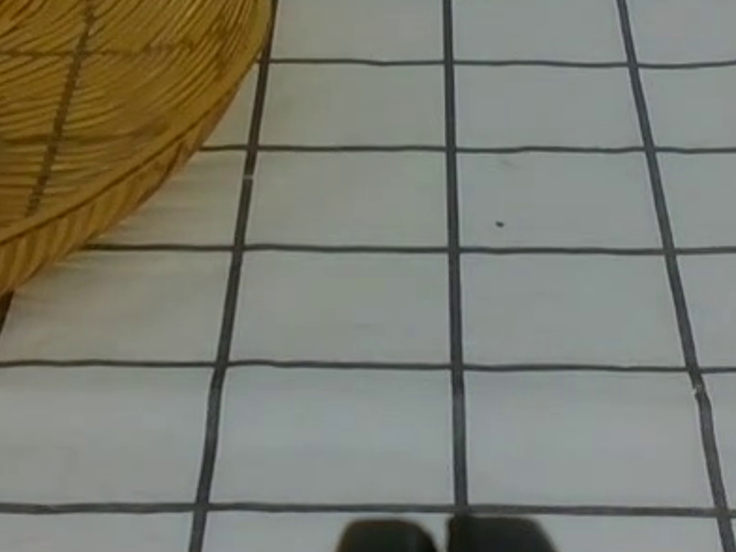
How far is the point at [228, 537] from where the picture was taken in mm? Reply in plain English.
Around 312mm.
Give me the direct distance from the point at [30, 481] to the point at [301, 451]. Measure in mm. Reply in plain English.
roughly 51mm
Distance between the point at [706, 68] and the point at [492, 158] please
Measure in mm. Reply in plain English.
Approximately 71mm.
